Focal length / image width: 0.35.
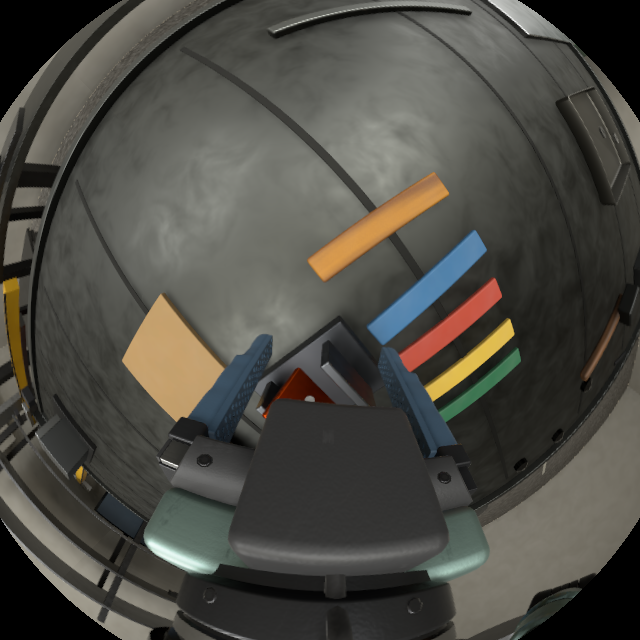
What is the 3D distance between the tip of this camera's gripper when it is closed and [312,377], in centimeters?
9.9

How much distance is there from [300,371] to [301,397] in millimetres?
30

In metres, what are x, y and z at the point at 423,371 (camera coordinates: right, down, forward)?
(0.138, 0.069, 0.276)

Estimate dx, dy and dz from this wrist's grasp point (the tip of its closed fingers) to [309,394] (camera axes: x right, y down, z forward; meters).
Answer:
(-0.017, 0.061, 0.080)

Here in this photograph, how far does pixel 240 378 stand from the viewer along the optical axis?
10.6 cm

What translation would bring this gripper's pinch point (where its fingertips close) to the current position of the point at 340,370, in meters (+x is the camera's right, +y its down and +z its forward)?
(0.014, 0.023, 0.036)

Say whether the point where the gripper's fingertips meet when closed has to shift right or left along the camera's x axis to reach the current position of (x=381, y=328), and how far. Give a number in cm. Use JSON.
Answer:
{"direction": "right", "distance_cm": 6.5}

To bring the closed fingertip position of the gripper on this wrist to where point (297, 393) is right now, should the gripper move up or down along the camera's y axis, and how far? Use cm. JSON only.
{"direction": "down", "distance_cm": 5.7}

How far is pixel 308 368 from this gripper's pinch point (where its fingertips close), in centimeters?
9.2

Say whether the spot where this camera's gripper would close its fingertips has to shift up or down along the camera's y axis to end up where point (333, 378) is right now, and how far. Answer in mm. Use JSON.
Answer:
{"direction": "down", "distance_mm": 29}

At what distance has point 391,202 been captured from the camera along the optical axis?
0.206 metres

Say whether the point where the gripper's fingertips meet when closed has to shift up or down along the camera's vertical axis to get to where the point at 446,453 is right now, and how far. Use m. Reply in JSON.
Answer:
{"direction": "down", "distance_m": 0.027}

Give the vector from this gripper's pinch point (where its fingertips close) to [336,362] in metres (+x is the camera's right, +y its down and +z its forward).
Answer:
(0.011, 0.016, 0.042)

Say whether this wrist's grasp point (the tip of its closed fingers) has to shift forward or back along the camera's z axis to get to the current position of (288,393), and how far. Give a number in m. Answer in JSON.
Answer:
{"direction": "forward", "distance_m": 0.064}

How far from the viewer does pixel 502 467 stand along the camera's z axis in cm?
36.6

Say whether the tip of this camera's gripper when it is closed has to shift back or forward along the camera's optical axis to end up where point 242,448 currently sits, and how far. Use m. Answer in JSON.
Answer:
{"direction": "back", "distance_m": 0.112}

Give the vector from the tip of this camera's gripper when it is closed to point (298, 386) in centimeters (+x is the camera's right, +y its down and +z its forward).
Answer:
(-2.9, 5.0, 7.5)

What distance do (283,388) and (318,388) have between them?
0.154 feet

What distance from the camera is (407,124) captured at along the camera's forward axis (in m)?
0.180

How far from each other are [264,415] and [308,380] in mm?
68
